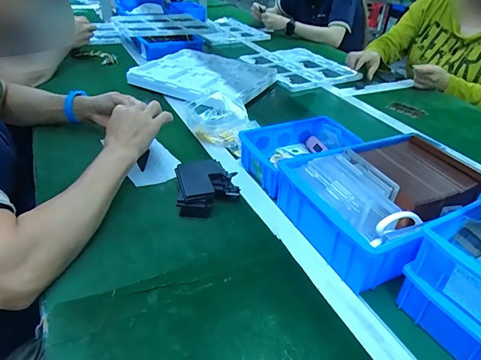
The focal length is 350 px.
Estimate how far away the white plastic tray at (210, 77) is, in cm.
98.7
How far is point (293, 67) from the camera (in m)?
1.15
